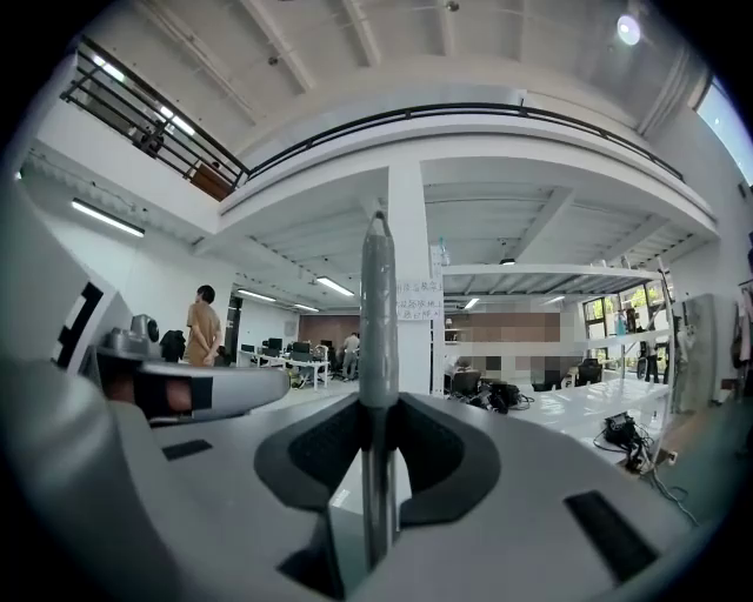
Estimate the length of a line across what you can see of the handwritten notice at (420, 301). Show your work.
Physical size ≈ 18.5 cm
Edge pixels: (420, 280), (420, 319)
Apparent size = 319 − 280 = 39 px
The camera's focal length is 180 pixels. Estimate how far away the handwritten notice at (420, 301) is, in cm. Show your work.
Depth = focal length × physical size ÷ apparent size = 180 × 18.5 ÷ 39 = 85.4 cm
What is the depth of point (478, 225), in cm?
194.1
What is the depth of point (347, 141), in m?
1.097
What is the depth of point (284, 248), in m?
2.620
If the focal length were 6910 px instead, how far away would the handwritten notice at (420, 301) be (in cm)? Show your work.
Depth = focal length × physical size ÷ apparent size = 6910 × 18.5 ÷ 39 = 3277.8 cm
